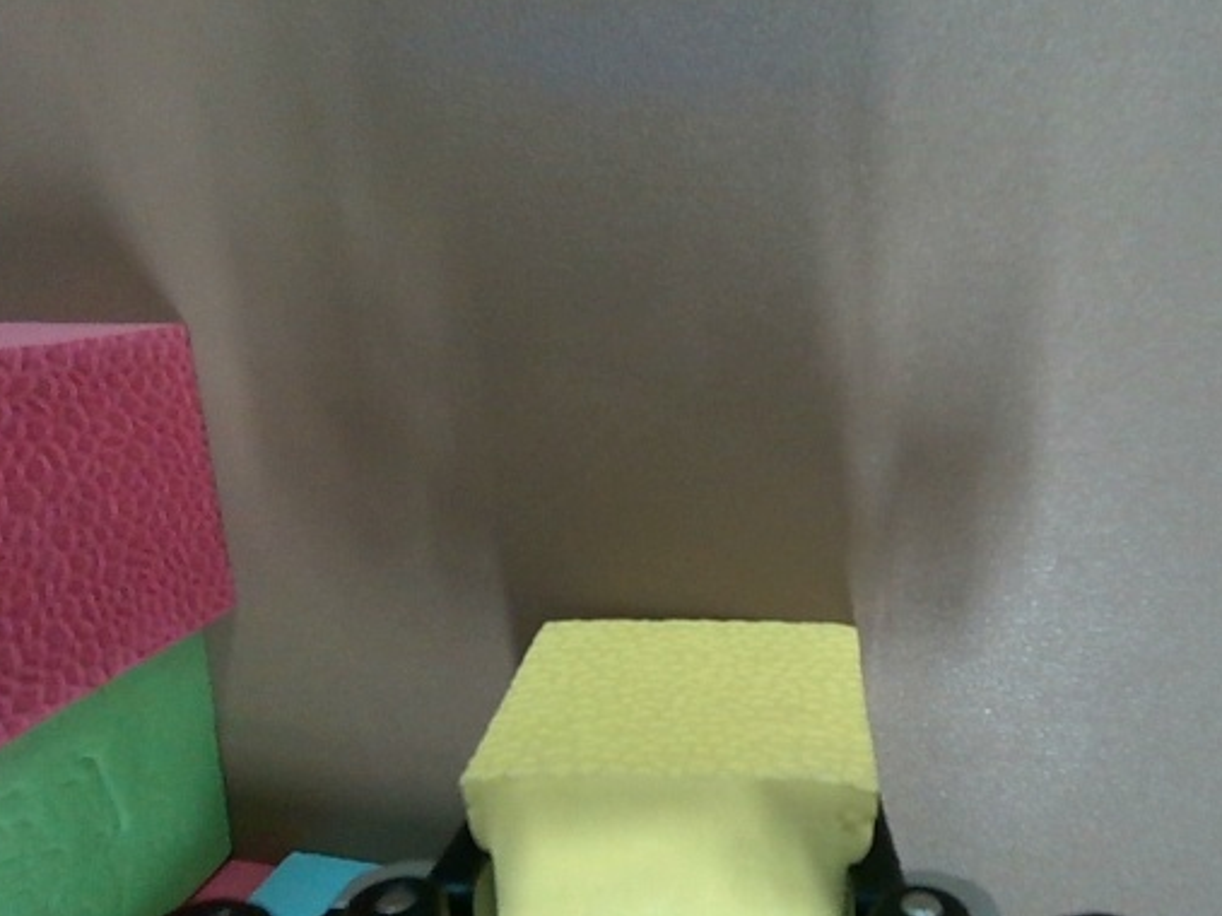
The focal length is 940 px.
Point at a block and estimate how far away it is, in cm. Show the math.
Position in the image: (95, 553)
Endpoints: (98, 326), (98, 685)
Size in pixels = 685 - 326 = 359 px
Actual size ≈ 6.2 cm
Distance = focal length × actual size / size in pixels = 940 × 6.2 / 359 = 16.2 cm
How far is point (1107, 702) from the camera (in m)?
0.174
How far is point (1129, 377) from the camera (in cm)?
15.8
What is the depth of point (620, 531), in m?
0.178
